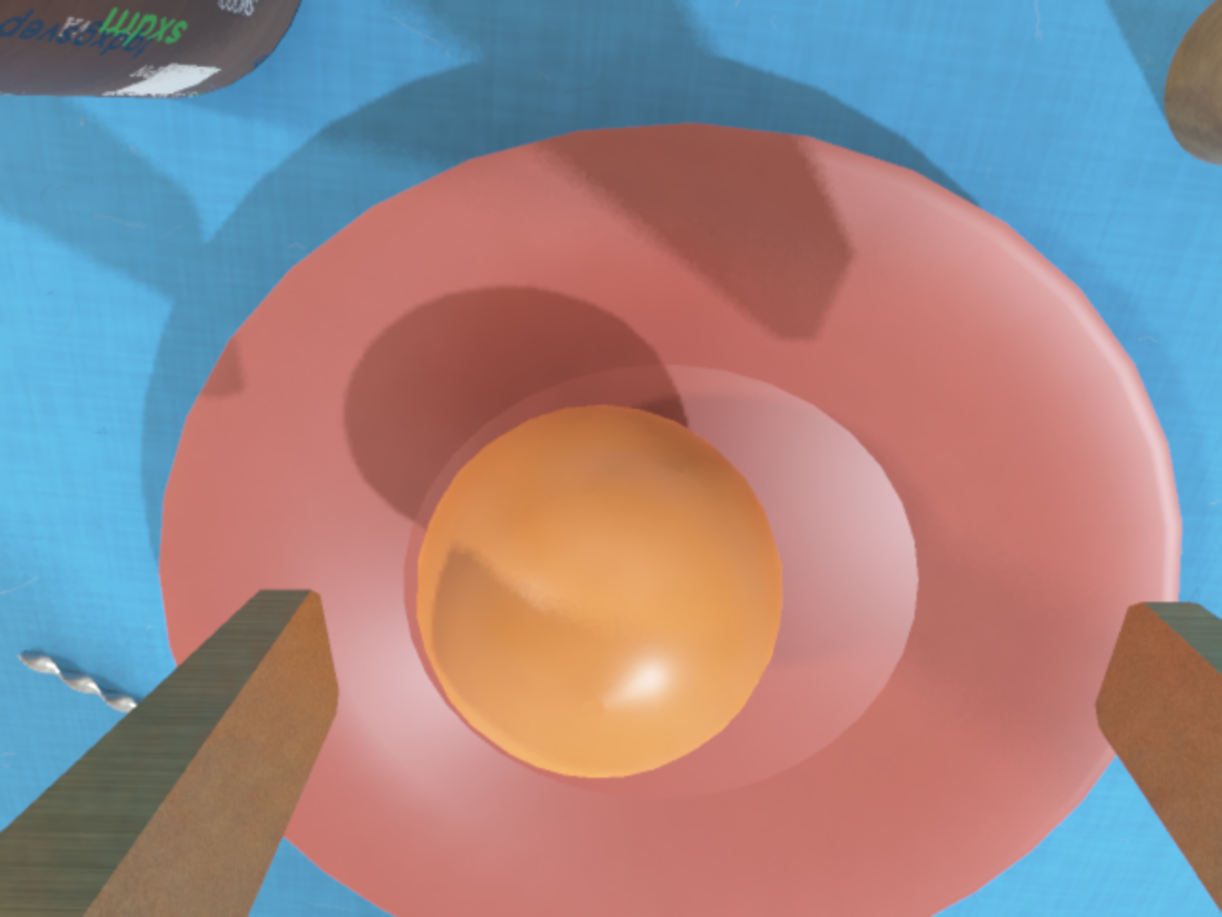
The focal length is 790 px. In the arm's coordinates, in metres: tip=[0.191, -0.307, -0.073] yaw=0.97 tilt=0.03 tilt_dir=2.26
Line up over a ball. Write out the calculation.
Ball: pixel (598, 591)
Where the gripper would land: (707, 602)
Gap right in the image ≈ -0.013 m
Gap up in the image ≈ 0.003 m
Image right, in the arm's axes = (cos(yaw), sin(yaw)) = (cos(0.97), sin(0.97)) = (0.565, 0.825)
Image up, in the arm's axes = (-sin(yaw), cos(yaw)) = (-0.825, 0.565)
Move = gap right * image right + gap up * image up = -0.013 * (0.565, 0.825) + 0.003 * (-0.825, 0.565) = (-0.010, -0.009) m
Goal = tip + move = (0.191, -0.307) + (-0.010, -0.009) = (0.181, -0.316) m
Length of the move = sqrt((-0.010)^2 + (-0.009)^2) = 0.013 m
Lined up before the move (within 0.02 m)? 0.013 < 0.02, so yes
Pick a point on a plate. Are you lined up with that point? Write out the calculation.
Plate: pixel (867, 451)
Where the gripper would land: (707, 602)
Gap right in the image ≈ 0.035 m
Gap up in the image ≈ -0.001 m
Image right, in the arm's axes = (cos(yaw), sin(yaw)) = (cos(0.97), sin(0.97)) = (0.565, 0.825)
Image up, in the arm's axes = (-sin(yaw), cos(yaw)) = (-0.825, 0.565)
Move = gap right * image right + gap up * image up = 0.035 * (0.565, 0.825) + (-0.001) * (-0.825, 0.565) = (0.021, 0.028) m
Goal = tip + move = (0.191, -0.307) + (0.021, 0.028) = (0.212, -0.279) m
Length of the move = sqrt(0.021^2 + 0.028^2) = 0.035 m
Lined up (within 0.02 m)? 0.035 >= 0.02, so no
